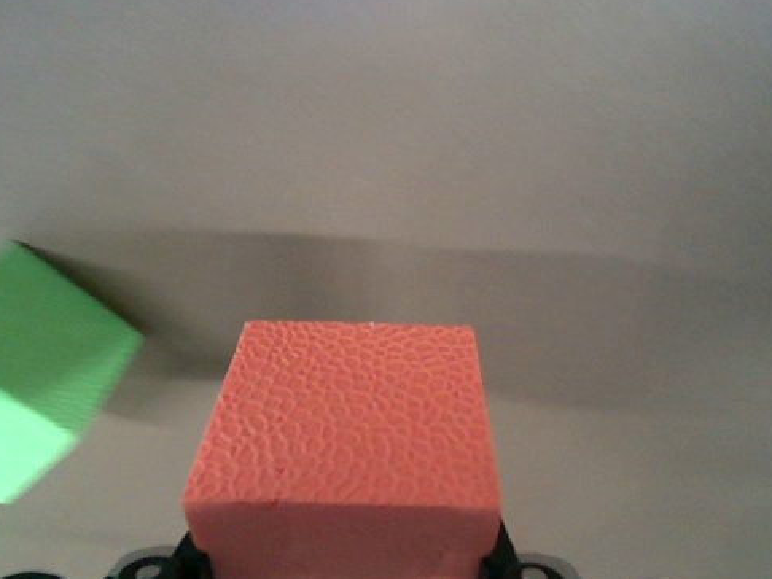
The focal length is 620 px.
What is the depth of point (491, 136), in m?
0.202
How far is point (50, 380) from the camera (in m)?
0.214
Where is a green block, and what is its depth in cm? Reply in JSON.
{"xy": [0, 376], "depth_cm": 20.2}
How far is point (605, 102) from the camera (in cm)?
19.5
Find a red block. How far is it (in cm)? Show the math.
Pixel: (344, 503)
Endpoints: (183, 496), (498, 501)
Size in the image = sqrt((498 - 183)**2 + (501 - 496)**2) = 315 px
Physical size ~ 5.8 cm
Distance from the camera = focal length * physical size / size in the image = 620 * 5.8 / 315 = 11.4 cm
